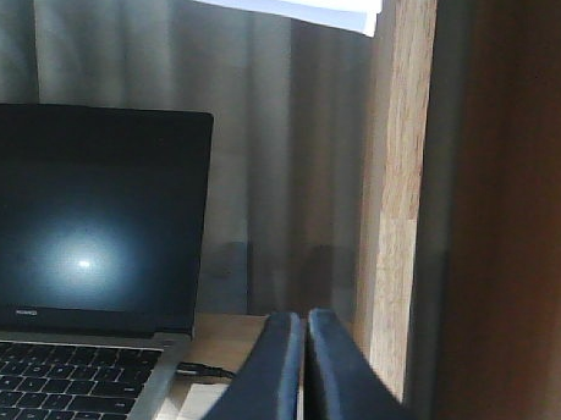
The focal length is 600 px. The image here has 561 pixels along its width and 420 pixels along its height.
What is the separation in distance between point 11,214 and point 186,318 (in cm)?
18.8

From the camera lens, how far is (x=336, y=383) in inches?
3.51

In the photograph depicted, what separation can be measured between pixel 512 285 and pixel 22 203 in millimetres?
453

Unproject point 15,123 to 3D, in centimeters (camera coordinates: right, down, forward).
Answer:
(-25.5, -8.3, 59.3)

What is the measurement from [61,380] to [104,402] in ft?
0.16

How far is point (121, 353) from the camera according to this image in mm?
516

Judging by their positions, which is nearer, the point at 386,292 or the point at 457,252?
the point at 386,292

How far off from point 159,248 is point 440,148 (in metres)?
0.34

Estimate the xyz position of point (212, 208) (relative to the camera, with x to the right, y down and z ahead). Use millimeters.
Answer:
(-80, -2, 708)

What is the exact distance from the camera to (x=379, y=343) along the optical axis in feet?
1.10

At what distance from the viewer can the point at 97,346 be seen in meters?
0.53

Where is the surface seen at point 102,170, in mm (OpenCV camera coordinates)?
(-168, -38, 576)

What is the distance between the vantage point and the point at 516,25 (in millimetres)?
546

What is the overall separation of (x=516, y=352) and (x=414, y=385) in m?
0.25

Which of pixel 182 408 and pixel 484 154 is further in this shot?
pixel 484 154

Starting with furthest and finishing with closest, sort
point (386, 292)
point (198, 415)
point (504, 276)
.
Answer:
point (504, 276) > point (198, 415) > point (386, 292)

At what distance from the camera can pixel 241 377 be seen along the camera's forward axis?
0.09 metres

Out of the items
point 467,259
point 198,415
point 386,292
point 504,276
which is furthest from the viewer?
point 467,259

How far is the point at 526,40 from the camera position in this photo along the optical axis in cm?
52.4

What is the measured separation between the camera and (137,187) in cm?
57.3

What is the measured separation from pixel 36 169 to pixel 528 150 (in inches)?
17.57

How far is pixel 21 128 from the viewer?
23.27 inches

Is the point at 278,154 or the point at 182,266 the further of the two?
the point at 278,154
